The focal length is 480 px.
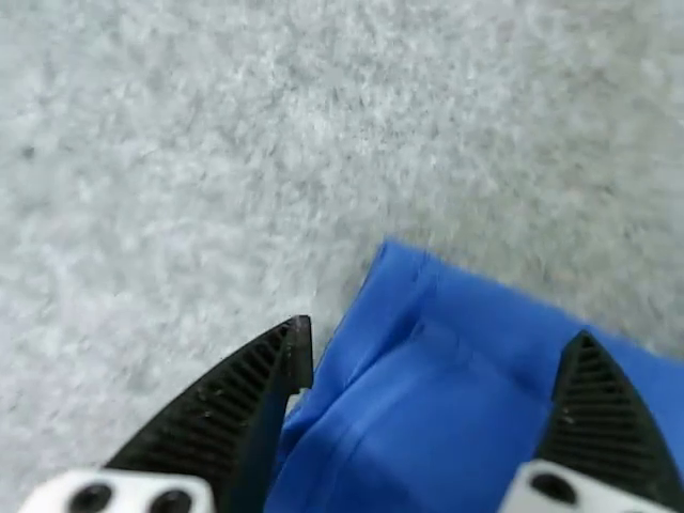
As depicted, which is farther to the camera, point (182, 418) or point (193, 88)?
point (193, 88)

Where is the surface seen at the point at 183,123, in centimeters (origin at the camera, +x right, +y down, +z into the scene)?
(-3.9, -3.4, 13.0)

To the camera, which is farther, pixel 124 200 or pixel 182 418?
pixel 124 200

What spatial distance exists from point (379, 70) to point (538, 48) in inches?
1.71

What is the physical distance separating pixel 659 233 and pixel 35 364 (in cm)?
19.0

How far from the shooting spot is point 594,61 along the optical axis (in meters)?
0.134

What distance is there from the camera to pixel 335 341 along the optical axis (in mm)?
138

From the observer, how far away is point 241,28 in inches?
4.96

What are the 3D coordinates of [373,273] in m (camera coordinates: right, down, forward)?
(0.013, 0.006, 0.140)

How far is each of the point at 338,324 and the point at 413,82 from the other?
0.071 meters

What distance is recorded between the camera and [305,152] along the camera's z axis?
0.134 metres

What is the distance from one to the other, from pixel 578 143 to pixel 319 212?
3.00 inches

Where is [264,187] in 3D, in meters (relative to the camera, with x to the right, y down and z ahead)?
(-0.018, -0.018, 0.136)

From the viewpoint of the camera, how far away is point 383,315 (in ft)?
0.451

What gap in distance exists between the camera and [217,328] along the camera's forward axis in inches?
5.71

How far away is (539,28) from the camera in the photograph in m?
0.131

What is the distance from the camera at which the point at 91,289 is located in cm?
13.9

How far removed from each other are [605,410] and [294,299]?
3.27 inches

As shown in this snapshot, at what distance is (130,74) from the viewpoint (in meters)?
0.126

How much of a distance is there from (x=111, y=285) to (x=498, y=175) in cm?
11.5

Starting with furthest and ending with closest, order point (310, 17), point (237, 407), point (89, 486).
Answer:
point (310, 17) → point (237, 407) → point (89, 486)

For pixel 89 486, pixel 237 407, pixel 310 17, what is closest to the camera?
pixel 89 486

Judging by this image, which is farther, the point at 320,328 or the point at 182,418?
the point at 320,328
